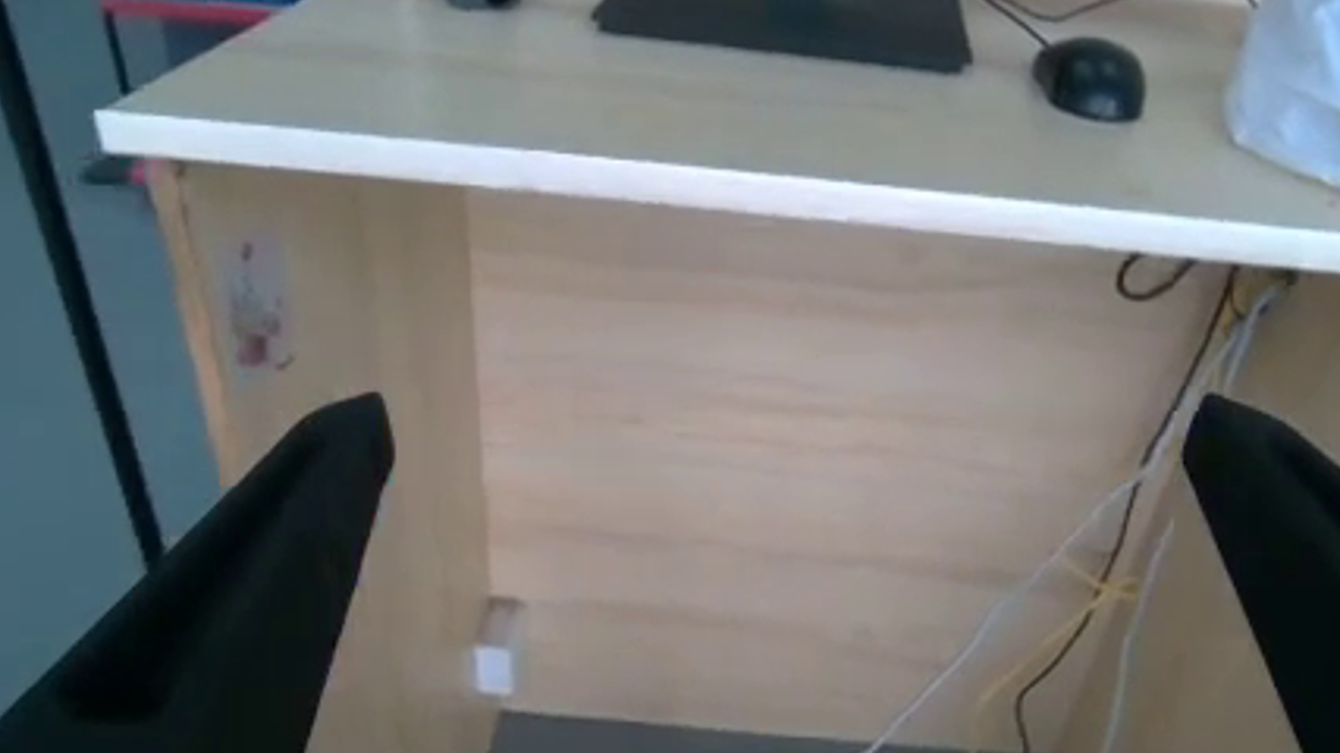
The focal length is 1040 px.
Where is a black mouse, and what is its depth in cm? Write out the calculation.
Position in the image: (1087, 70)
Edge pixels: (1037, 80), (1143, 80)
Size in the image = 1143 - 1037 = 106 px
Real size ≈ 5.6 cm
Depth = focal length * real size / size in the image = 1040 * 5.6 / 106 = 54.9 cm
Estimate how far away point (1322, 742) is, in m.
0.103
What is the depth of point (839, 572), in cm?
119.6
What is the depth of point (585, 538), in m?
1.177
